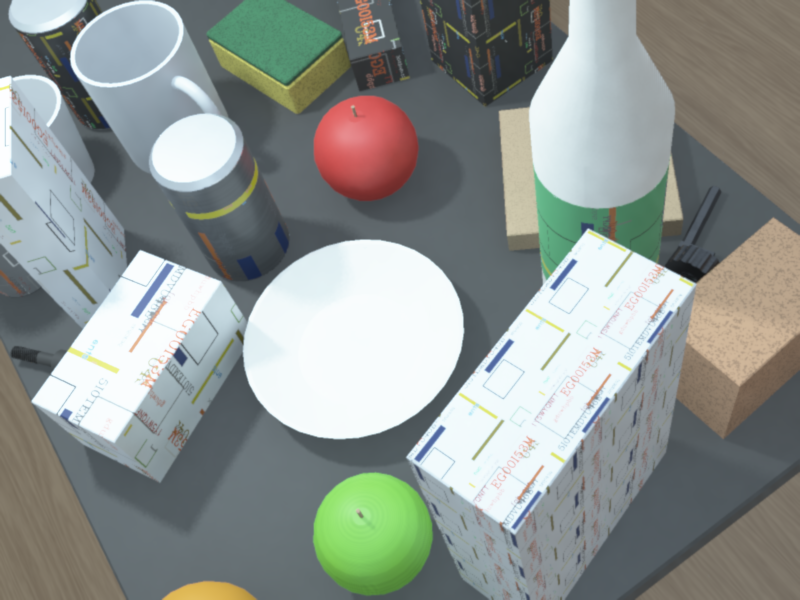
Measured point to point, the hex key at pixel [701, 218] and the surface at [200, 577] are 42 centimetres apart.
From the can at pixel [220, 196] to the box at pixel [558, 423] it is 32 centimetres.
In this image, the depth of the sponge at pixel [280, 51] is roughly 78 centimetres.
The camera sees the hex key at pixel [701, 218] at a depth of 66 centimetres.
